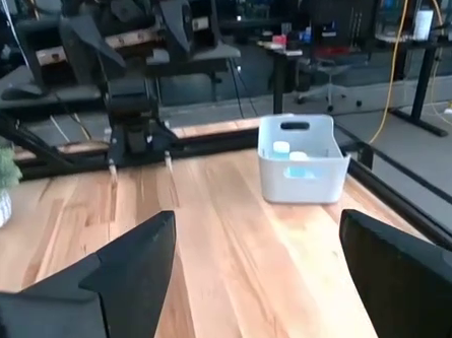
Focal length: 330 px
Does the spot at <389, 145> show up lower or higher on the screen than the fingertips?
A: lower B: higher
B
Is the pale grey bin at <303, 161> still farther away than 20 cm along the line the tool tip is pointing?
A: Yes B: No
A
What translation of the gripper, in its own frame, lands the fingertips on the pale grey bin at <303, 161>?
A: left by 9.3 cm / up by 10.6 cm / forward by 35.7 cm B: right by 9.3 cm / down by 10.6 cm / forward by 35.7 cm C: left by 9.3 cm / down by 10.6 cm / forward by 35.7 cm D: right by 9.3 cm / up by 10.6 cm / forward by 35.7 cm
B
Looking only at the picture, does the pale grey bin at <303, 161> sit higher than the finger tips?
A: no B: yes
B
